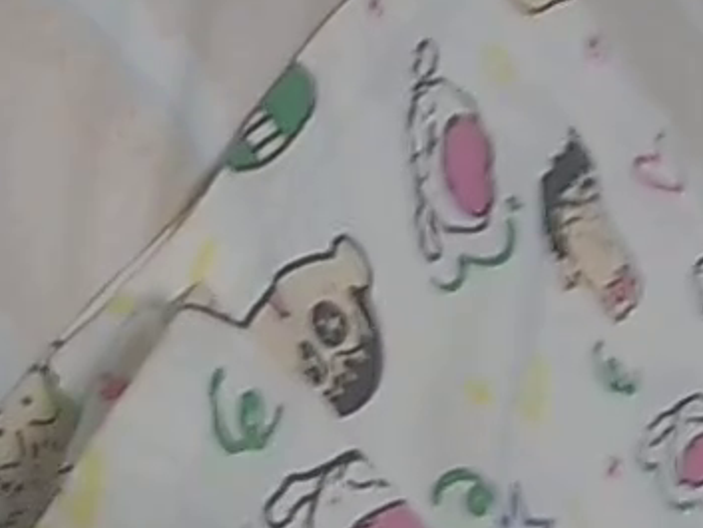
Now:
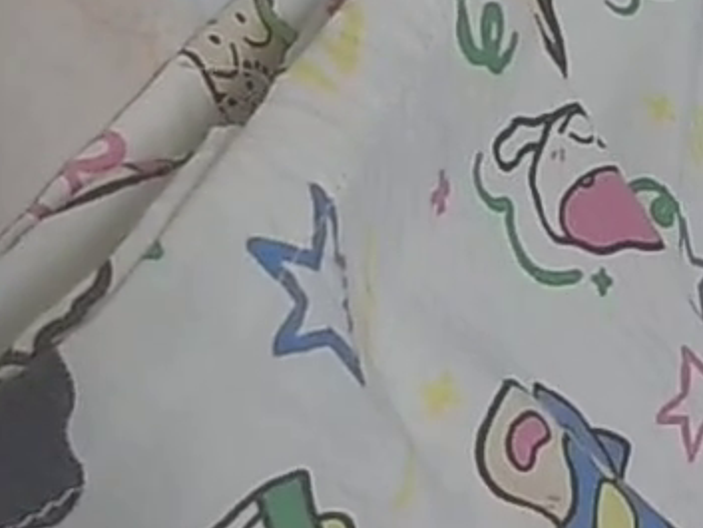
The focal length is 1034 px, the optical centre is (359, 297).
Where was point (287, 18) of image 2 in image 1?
[72, 396]
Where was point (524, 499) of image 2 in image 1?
out of view
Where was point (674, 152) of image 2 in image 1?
[495, 428]
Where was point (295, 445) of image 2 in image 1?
out of view
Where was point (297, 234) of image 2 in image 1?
out of view
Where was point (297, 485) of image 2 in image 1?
out of view
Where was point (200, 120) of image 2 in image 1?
out of view
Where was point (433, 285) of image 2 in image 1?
out of view
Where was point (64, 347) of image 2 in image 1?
out of view
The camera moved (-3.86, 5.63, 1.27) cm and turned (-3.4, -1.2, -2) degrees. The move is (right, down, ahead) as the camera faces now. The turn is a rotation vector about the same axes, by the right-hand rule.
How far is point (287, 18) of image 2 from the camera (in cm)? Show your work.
Same point in image 1: (72, 396)
Lens distortion: small
With the camera's turn undone = (72, 396) rotated by (3.4, 1.2, 2) degrees = (94, 324)
Shift in y = 324 − 18 = 306 px
Pixels from centre = 324 − 297 = 27 px
Depth = (focal length × move down − pixels from centre × move ahead) / shift = (1034 × 5.63 − 27 × 1.27) / 306 = (5821.42 − 34.29) / 306 = 5787.13 / 306 = 18.9 cm
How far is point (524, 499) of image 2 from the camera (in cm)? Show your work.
Same point in image 1: out of view, so can't triangulate
Estimated depth ≈ 17.8 cm
